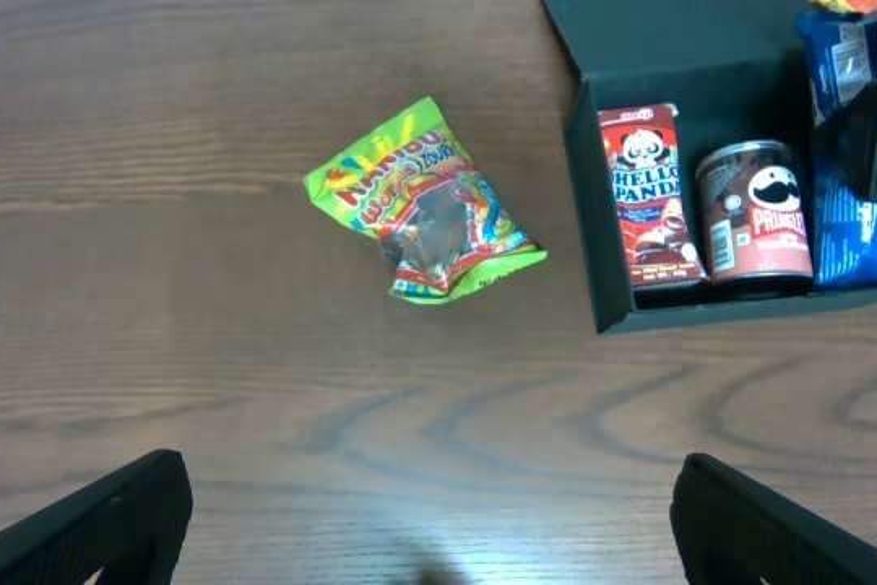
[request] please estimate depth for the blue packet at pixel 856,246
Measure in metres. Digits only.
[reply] 0.349
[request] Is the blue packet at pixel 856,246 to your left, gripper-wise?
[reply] No.
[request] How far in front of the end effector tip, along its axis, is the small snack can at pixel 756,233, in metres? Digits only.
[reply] 0.276
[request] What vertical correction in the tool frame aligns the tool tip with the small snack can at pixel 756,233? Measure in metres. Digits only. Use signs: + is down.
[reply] 0.051
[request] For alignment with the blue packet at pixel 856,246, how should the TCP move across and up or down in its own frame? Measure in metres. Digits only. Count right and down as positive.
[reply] 0.287, 0.054
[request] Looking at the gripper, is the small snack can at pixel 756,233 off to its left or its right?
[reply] right
